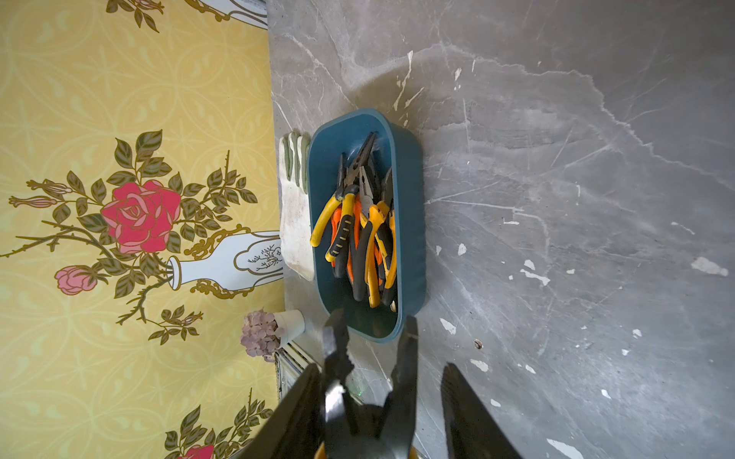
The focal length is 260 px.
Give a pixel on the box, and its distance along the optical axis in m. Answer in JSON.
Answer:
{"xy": [409, 198], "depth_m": 0.274}

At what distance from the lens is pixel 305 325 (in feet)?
1.80

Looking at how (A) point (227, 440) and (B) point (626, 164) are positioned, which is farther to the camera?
(A) point (227, 440)

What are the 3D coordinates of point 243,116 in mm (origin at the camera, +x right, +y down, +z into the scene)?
(-294, -237, 573)

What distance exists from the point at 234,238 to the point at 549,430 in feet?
2.02

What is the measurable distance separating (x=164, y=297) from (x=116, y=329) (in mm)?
82

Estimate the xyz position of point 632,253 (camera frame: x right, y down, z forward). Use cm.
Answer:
(18.8, 1.5, 18.8)

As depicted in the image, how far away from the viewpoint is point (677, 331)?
0.578ft

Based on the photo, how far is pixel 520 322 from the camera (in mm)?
247

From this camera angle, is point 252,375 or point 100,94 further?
point 252,375

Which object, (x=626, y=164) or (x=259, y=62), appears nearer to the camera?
(x=626, y=164)

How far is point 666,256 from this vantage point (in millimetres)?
176

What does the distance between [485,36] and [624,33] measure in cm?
10.2

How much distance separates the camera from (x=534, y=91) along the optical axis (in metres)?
0.22

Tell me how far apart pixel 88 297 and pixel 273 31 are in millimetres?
560

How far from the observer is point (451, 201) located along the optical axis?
282mm

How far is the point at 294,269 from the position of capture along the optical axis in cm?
53.8

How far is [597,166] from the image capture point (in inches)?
7.74

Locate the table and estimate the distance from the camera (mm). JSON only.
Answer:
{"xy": [557, 198], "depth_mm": 216}
